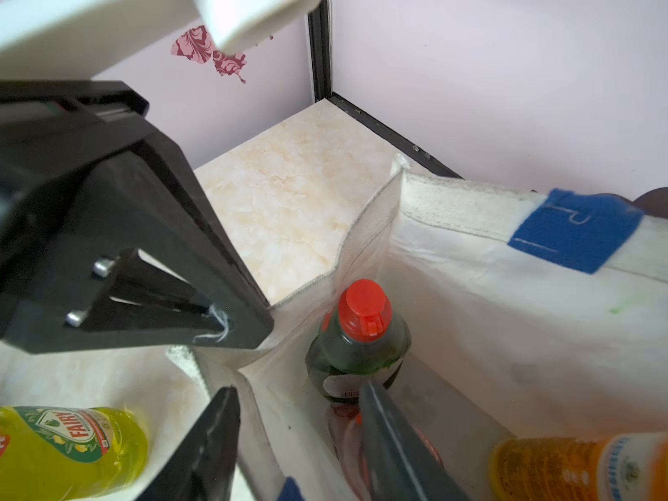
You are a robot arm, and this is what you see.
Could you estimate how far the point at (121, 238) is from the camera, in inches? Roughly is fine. 3 inches
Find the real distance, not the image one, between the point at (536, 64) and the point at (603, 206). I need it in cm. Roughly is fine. 30 centimetres
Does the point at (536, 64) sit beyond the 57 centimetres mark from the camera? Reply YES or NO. NO
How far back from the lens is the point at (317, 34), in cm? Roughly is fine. 55 centimetres
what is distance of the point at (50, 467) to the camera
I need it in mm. 188 millimetres
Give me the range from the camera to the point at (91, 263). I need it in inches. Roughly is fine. 3 inches
